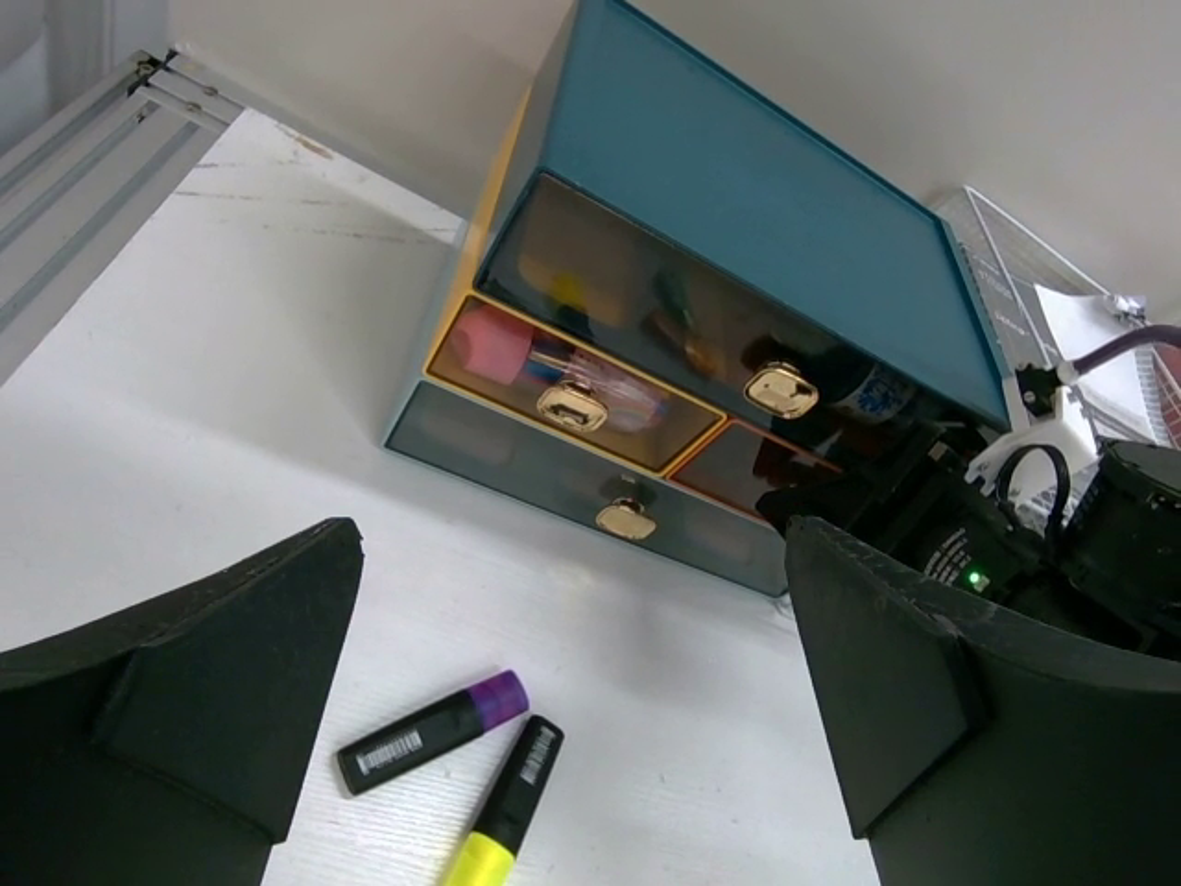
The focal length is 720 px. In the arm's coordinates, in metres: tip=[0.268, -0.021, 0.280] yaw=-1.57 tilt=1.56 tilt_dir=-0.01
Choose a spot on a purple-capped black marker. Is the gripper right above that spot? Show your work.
Purple-capped black marker: pixel (477, 709)
Going straight down, the gripper lands at: (296, 804)
Error right in the picture ≈ 0.080 m
Error up in the picture ≈ 0.053 m
Picture right, in the arm's axes = (cos(yaw), sin(yaw)) = (cos(-1.57), sin(-1.57)) = (0.001, -1.000)
Picture up, in the arm's axes = (-sin(yaw), cos(yaw)) = (1.000, 0.001)
Move = error right · picture right + error up · picture up = 0.080 · (0.001, -1.000) + 0.053 · (1.000, 0.001) = (0.053, -0.080) m
Goal = tip + move = (0.268, -0.021) + (0.053, -0.080) = (0.321, -0.101) m
Length of the move = √(0.053² + (-0.080)²) = 0.096 m
Lined up (within 0.02 m)? 0.096 ≥ 0.02, so no
